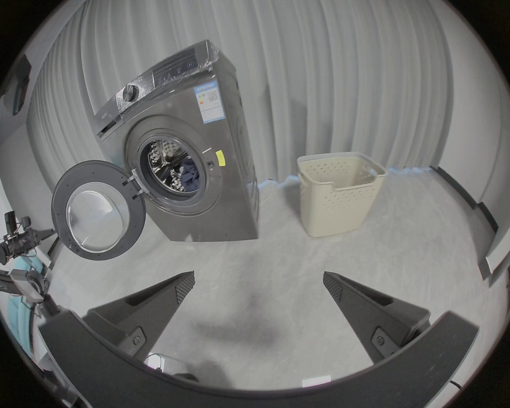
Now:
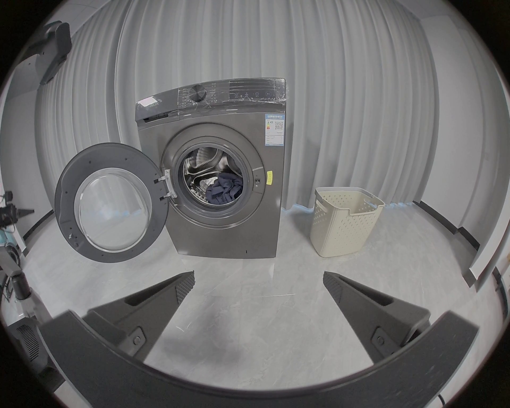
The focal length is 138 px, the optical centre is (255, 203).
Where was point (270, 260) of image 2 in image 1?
[252, 241]
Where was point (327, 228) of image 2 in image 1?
[310, 206]
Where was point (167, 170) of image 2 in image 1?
[133, 170]
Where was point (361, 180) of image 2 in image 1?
[366, 142]
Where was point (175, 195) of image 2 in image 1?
[148, 191]
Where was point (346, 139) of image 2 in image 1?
[340, 94]
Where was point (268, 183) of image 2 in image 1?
[222, 165]
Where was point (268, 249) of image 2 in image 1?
[246, 231]
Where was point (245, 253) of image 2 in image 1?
[226, 236]
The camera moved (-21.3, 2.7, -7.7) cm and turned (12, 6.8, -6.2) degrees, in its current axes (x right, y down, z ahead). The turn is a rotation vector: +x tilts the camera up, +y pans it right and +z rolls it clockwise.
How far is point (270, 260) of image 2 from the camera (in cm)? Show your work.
Same point in image 1: (252, 241)
Lens distortion: small
Corrected for the turn = (252, 241) rotated by (-12, -6.8, 6.2) degrees = (228, 274)
Disparity in x = 228 - 270 = -42 px
Pixels from centre = 228 - 255 = -27 px
Depth = (focal length * move right - pixels from centre * move ahead) / disparity = (138 * (-21.3) - (-27) * (-7.7)) / (-42) = (-2939.4 - 207.9) / (-42) = -3147.3 / (-42) = 74.9 cm
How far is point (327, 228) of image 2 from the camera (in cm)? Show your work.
Same point in image 1: (310, 206)
Lens distortion: too large to triangulate
Depth by eye: about 66.6 cm
